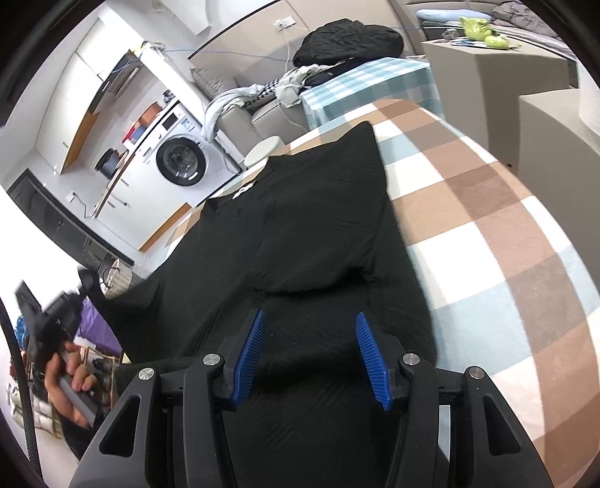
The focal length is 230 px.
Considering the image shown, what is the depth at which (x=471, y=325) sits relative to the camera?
0.482ft

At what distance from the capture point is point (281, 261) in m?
0.270

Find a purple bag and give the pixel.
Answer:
(94, 330)

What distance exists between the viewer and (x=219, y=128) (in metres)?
1.476

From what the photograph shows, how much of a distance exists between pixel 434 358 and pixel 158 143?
244.6 centimetres

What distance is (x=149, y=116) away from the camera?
1.539 meters

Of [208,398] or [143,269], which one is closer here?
[208,398]

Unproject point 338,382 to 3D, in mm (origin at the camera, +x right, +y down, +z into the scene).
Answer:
(24, 98, 167)

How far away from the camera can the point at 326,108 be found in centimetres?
86.4

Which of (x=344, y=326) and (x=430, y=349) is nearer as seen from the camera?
(x=430, y=349)

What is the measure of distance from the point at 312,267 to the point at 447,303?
0.456 feet

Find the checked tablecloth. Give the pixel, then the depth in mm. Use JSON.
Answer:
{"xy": [488, 210], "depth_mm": 182}

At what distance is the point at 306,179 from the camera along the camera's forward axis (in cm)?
34.9

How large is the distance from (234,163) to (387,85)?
5.342 ft

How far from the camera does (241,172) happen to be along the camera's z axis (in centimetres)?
208.2

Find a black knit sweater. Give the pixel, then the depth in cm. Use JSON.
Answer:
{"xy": [300, 225], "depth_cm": 29.1}

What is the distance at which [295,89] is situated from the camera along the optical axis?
126.5cm

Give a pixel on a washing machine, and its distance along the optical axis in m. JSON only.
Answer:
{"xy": [180, 158], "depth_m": 1.860}

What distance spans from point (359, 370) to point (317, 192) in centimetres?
23.4

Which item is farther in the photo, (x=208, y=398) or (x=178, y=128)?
(x=178, y=128)

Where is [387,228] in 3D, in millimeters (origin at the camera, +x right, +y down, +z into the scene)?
(79, -31, 223)
